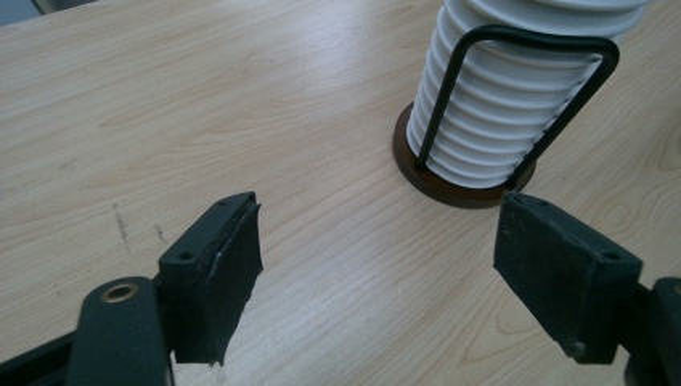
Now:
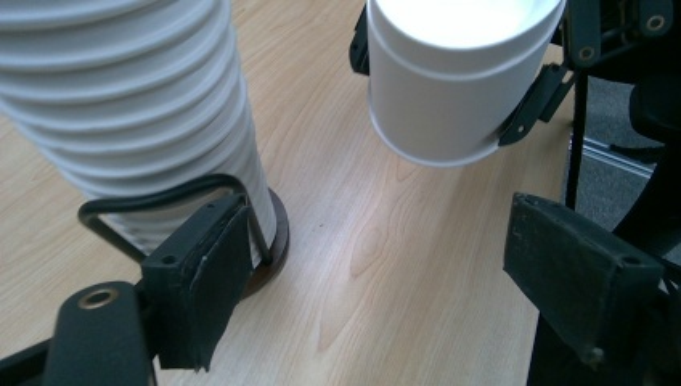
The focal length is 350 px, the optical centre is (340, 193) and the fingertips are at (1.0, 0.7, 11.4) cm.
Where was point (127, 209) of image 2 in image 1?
[518, 41]
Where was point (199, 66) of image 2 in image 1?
out of view
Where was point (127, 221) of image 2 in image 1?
[478, 65]
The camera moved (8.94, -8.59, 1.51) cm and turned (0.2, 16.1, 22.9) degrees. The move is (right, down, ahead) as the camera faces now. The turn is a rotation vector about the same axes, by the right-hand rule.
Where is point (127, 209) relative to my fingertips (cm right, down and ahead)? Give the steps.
In image 1: (518, 41)
Lens distortion: small
Corrected for the turn = (518, 41) rotated by (-0.2, -16.1, -22.9) degrees = (344, 18)
Parallax in x = 344 - 127 = 217 px
Pixels from centre = 344 - 340 = 4 px
Depth = (focal length * move right - pixels from centre * move ahead) / parallax = (350 * 8.94 - 4 * 1.51) / 217 = (3129 - 6.04) / 217 = 3122.96 / 217 = 14.4 cm
Right of the camera = (x - centre x) * depth / focal length = (127 - 340) * 14.4 / 350 = -8.8 cm
Down from the camera = (y - centre y) * depth / focal length = (209 - 193) * 14.4 / 350 = 0.7 cm
Offset = (right, down, depth) - fingertips = (-8.8, 0.7, 14.4) - (1.0, 0.7, 11.4) = (-9.8, 0.0, 3.0) cm
Would closing now pinch that exact spot? no
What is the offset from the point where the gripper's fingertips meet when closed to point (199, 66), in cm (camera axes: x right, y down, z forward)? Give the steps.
In image 1: out of view, so can't triangulate
Depth ~ 12.0 cm
Right of the camera = (x - centre x) * depth / focal length = (199 - 340) * 12.0 / 350 = -4.8 cm
Down from the camera = (y - centre y) * depth / focal length = (66 - 193) * 12.0 / 350 = -4.4 cm
Offset = (right, down, depth) - fingertips = (-4.8, -4.4, 12.0) - (1.0, 0.7, 11.4) = (-5.8, -5.1, 0.6) cm
Would closing now pinch that exact spot? no
